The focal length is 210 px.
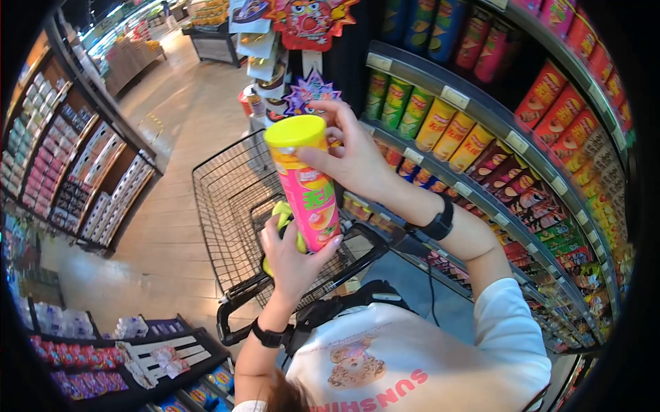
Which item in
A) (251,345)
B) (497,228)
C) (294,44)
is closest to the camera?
(251,345)

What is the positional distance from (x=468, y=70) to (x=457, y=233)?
0.477 meters

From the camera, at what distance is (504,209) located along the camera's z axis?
51.2cm

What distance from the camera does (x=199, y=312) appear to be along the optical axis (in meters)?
1.342

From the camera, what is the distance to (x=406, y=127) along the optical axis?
607mm

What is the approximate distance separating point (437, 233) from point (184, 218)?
2.105m

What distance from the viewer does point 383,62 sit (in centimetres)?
43.8

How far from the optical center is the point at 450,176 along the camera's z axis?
0.605 meters

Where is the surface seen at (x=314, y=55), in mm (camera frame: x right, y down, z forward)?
(-13, -337, 426)

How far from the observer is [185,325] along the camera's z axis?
3.505 ft

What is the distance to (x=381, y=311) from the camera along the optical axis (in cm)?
34.1

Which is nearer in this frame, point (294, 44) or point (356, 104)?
point (294, 44)

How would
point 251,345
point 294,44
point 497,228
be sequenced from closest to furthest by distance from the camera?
point 251,345, point 294,44, point 497,228

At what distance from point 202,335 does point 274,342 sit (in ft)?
4.297

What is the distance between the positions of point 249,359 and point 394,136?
713 mm

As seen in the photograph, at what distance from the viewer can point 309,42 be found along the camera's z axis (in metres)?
0.374

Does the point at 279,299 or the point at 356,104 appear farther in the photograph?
the point at 356,104

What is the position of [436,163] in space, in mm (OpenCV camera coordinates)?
(387, -107, 620)

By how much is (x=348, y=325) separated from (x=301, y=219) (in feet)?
0.772

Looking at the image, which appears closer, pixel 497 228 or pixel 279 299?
pixel 279 299

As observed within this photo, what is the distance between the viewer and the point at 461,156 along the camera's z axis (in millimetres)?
529

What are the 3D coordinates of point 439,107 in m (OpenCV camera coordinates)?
(0.321, -0.237, 0.466)

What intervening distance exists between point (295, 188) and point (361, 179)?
79 mm
